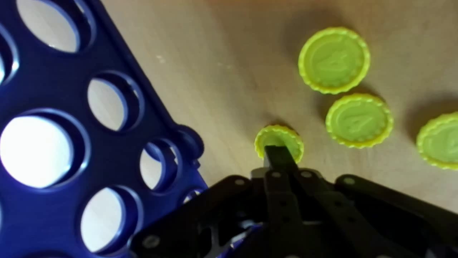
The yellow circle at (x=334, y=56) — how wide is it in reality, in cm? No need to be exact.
3
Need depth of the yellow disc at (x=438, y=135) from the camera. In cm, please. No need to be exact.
13
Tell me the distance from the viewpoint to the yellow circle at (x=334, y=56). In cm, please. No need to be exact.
12
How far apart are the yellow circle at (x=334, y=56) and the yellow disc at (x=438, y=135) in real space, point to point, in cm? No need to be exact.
6
